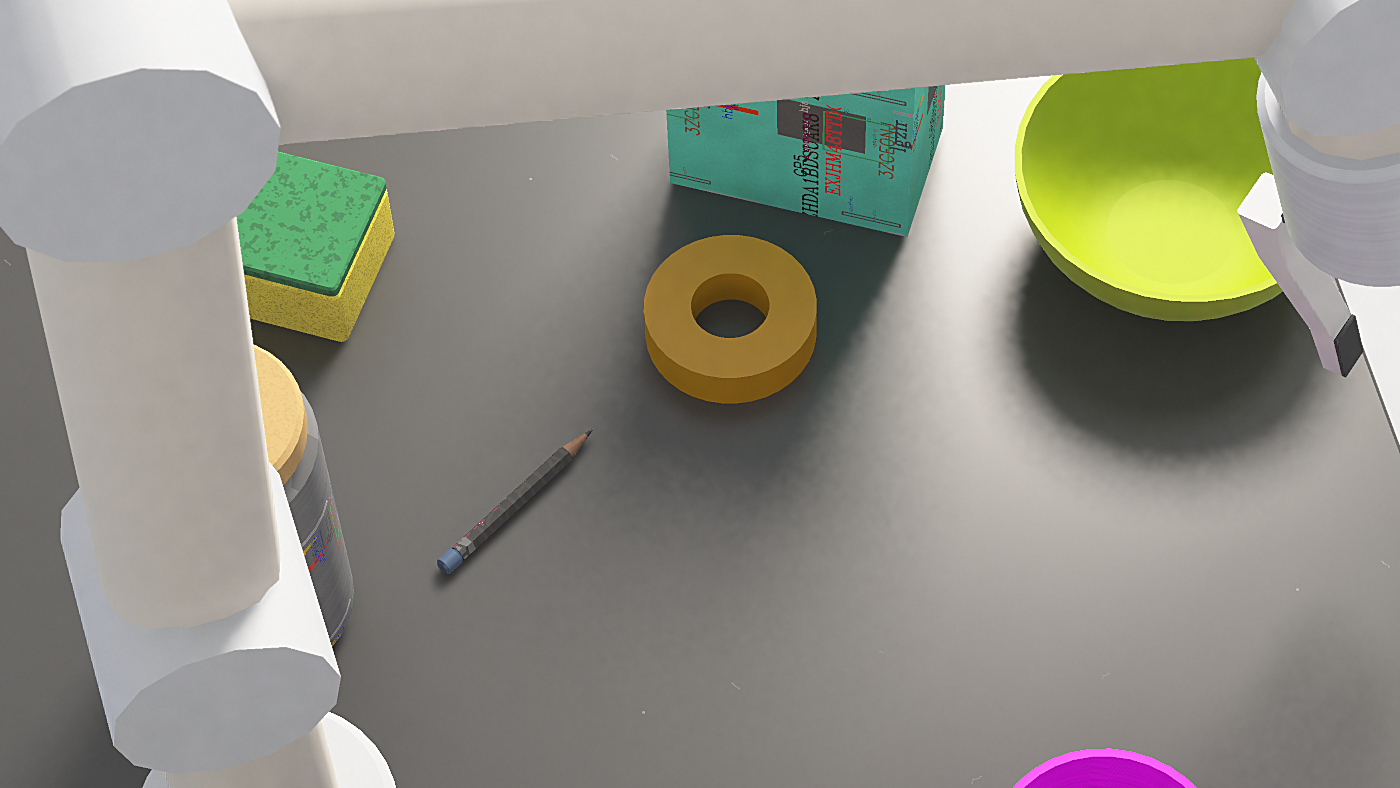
(1) Tell me how far it is between the bowl at x=1149, y=185 and the pencil at x=510, y=505. [cm] Round it. Write numbers in words.
Solution: Thirty-one centimetres.
(2) Tell me the distance from the viewpoint to the pencil at x=510, y=505. [cm] Round it. Write numbers in words.
Solution: One hundred twenty-nine centimetres.
(3) Which is closer to the camera if you compare the point at x=545, y=631 and the point at x=307, y=106?
Solution: The point at x=307, y=106.
(4) the point at x=42, y=43 further from lens than the bowl at x=1149, y=185
Solution: No.
